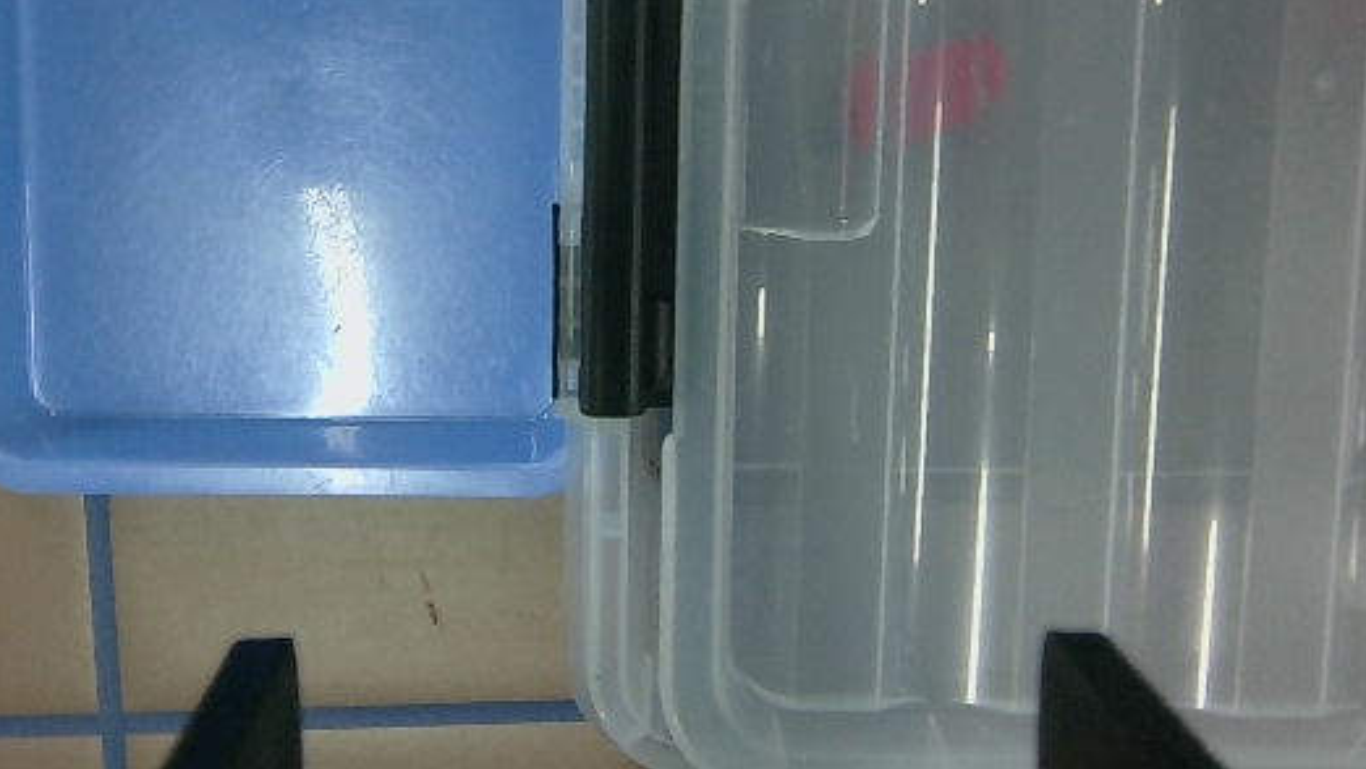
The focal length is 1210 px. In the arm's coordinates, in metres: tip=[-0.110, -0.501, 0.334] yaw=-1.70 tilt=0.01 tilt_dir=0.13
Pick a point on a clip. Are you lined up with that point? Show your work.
Clip: at (624, 77)
Spot straight below the gripper: (631, 373)
Gap right in the image ≈ -0.002 m
Gap up in the image ≈ 0.077 m
Image right, in the arm's axes = (cos(yaw), sin(yaw)) = (cos(-1.70), sin(-1.70)) = (-0.129, -0.992)
Image up, in the arm's axes = (-sin(yaw), cos(yaw)) = (0.992, -0.129)
Move = gap right × image right + gap up × image up = -0.002 × (-0.129, -0.992) + 0.077 × (0.992, -0.129) = (0.077, -0.008) m
Goal = tip + move = (-0.110, -0.501) + (0.077, -0.008) = (-0.033, -0.509) m
Distance to move = √(0.077² + (-0.008)²) = 0.077 m
Lined up (within 0.02 m)? 0.077 ≥ 0.02, so no
